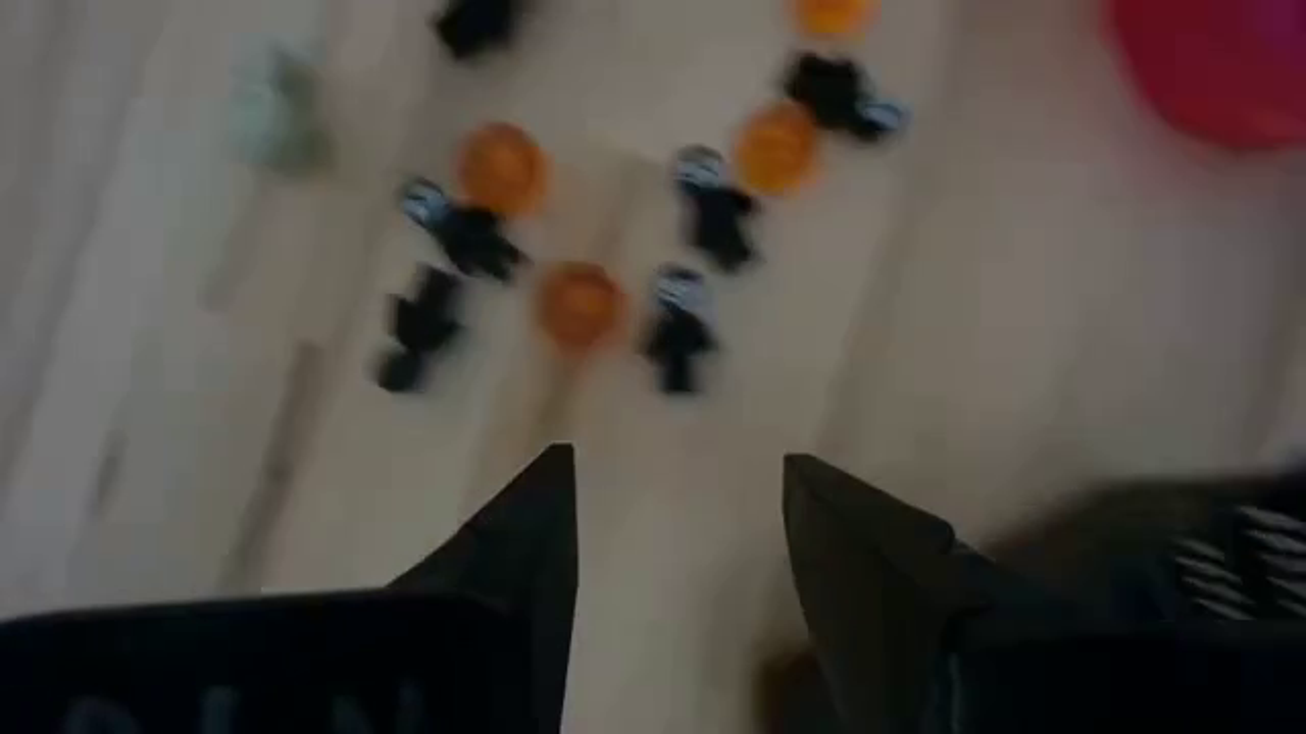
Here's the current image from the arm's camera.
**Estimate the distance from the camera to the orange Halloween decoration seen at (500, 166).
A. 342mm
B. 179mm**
B. 179mm

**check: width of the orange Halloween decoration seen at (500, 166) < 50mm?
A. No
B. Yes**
B. Yes

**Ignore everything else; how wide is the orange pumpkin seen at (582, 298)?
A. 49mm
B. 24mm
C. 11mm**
B. 24mm

